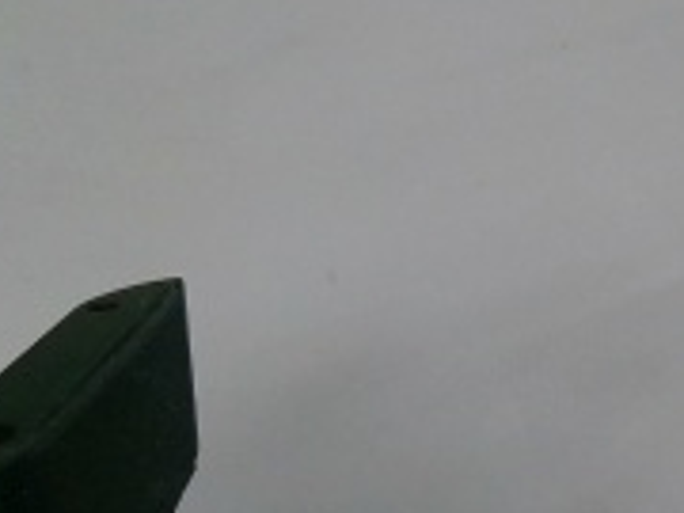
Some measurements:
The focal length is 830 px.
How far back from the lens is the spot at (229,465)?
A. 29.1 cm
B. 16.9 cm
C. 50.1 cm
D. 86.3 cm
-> B
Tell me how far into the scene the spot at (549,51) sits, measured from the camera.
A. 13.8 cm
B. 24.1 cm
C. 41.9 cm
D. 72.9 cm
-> B
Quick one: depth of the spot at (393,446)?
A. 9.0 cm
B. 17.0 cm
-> B
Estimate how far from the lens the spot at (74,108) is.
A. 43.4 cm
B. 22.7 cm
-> B
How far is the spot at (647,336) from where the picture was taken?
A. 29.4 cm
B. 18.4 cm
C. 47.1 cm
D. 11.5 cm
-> B
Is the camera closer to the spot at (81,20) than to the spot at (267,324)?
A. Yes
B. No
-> B
